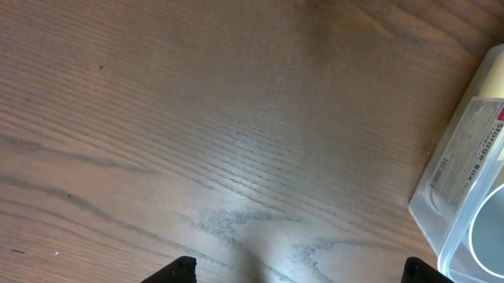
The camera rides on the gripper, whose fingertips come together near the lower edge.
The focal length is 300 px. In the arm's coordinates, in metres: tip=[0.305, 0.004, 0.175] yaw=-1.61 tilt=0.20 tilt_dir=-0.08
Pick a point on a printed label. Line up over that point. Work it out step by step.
Printed label: at (486, 115)
Spot straight below the gripper: (291, 152)
Gap right in the image ≈ 0.138 m
Gap up in the image ≈ 0.040 m
Image right, in the arm's axes = (cos(yaw), sin(yaw)) = (cos(-1.61), sin(-1.61)) = (-0.039, -0.999)
Image up, in the arm's axes = (-sin(yaw), cos(yaw)) = (0.999, -0.039)
Move = gap right * image right + gap up * image up = 0.138 * (-0.039, -0.999) + 0.040 * (0.999, -0.039) = (0.035, -0.139) m
Target = tip + move = (0.305, 0.004) + (0.035, -0.139) = (0.340, -0.135) m
Length of the move = sqrt(0.035^2 + (-0.139)^2) = 0.143 m
Lined up to begin with (within 0.02 m)? 0.143 >= 0.02, so no
